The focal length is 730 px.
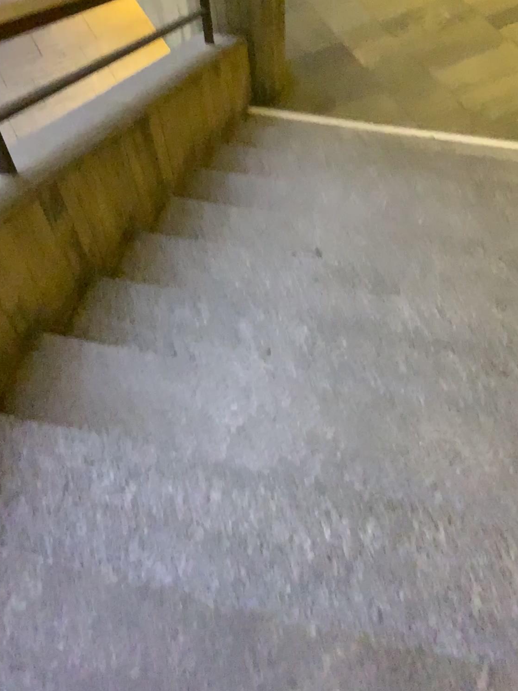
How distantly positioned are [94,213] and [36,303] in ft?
1.38

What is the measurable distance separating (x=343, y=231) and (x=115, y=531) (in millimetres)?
1707

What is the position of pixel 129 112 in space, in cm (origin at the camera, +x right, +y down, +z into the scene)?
(-45, -80, 251)

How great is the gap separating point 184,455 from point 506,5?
4331mm

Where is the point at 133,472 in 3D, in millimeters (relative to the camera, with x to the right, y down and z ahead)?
(-286, 289, 1694)

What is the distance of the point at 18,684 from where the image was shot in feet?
4.41

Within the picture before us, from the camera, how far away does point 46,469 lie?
171 cm

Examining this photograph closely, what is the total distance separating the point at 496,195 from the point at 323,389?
182cm

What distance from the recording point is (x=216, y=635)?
53.9 inches

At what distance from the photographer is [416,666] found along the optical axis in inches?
53.6

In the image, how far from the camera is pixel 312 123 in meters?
4.08

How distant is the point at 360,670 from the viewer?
1.34 meters

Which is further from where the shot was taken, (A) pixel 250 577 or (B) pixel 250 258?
(B) pixel 250 258

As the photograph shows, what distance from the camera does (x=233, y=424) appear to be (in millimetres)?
1912

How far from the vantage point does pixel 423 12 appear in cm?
475

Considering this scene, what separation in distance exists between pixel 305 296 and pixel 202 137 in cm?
121

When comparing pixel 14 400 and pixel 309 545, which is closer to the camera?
pixel 309 545

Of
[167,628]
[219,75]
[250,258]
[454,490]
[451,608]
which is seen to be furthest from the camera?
[219,75]

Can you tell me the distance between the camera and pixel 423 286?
2599 mm

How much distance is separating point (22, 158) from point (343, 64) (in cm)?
291

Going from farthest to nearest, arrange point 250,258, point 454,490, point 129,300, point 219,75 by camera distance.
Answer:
point 219,75
point 250,258
point 129,300
point 454,490

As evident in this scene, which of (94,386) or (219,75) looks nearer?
(94,386)

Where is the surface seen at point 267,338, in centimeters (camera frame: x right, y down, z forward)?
(3, -2, 225)
